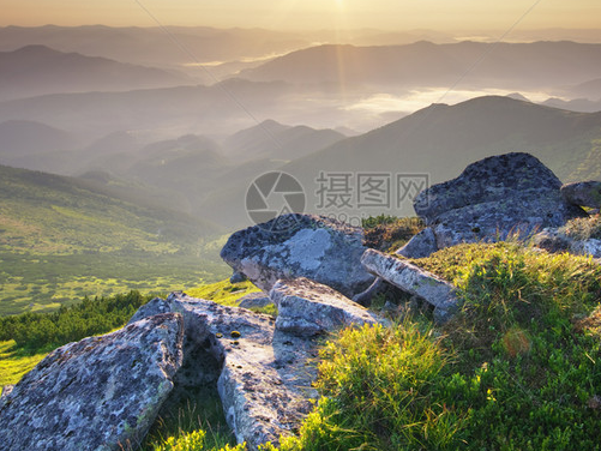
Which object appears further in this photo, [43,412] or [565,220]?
[565,220]

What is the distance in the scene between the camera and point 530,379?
20.5ft

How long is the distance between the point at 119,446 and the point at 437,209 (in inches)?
499

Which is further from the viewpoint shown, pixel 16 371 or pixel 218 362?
pixel 16 371

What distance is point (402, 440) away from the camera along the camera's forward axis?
19.3 ft

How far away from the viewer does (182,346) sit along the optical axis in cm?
919

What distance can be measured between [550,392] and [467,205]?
34.8 feet

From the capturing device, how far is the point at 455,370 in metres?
6.78

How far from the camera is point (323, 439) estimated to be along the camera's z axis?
6.14 m

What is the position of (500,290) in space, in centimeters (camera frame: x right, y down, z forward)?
(359, 117, 773)

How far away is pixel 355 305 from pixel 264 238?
28.5 feet

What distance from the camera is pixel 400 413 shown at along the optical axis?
19.9 ft

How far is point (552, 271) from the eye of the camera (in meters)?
7.88

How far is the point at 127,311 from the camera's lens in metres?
28.3

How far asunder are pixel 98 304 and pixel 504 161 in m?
27.2

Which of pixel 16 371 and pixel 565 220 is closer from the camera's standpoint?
pixel 565 220

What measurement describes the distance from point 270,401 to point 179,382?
93.8 inches

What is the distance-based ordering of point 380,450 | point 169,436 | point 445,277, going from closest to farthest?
point 380,450 → point 169,436 → point 445,277

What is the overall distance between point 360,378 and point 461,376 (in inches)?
58.7

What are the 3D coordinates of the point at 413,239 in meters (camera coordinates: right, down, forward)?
(3.62, 0.44, 13.92)

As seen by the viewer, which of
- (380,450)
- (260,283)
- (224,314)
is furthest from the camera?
(260,283)

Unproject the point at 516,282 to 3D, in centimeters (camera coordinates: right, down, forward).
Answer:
(388, 103, 772)

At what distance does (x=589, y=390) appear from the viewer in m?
5.87
